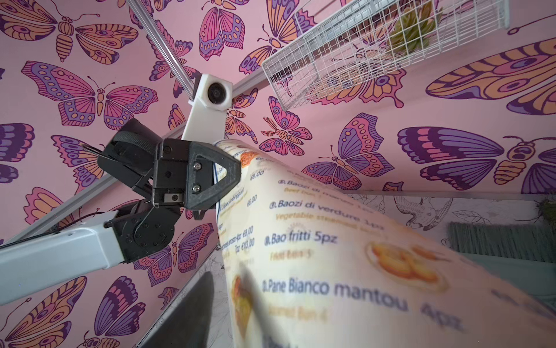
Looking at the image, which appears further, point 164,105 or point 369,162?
point 164,105

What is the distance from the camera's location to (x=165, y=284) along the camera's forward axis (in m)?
0.686

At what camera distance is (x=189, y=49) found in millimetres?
659

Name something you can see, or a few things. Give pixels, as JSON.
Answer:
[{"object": "white wire basket", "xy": [376, 51]}]

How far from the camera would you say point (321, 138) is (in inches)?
22.55

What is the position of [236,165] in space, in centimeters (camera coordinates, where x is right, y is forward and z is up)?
(-3.0, 16.1, 0.4)

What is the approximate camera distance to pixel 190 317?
0.068 meters

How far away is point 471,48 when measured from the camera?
1.017 feet

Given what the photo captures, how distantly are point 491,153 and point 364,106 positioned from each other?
0.804ft

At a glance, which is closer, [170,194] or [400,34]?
[170,194]

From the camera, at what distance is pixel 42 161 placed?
1.665 feet

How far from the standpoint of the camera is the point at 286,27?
0.445m

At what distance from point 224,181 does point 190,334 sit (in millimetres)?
109

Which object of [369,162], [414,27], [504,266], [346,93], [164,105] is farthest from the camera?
[164,105]

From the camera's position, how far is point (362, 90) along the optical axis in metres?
0.435

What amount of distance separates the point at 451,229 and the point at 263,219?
1.433 ft

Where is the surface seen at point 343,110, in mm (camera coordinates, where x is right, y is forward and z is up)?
(174, 486, 139)

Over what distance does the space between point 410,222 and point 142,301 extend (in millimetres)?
814
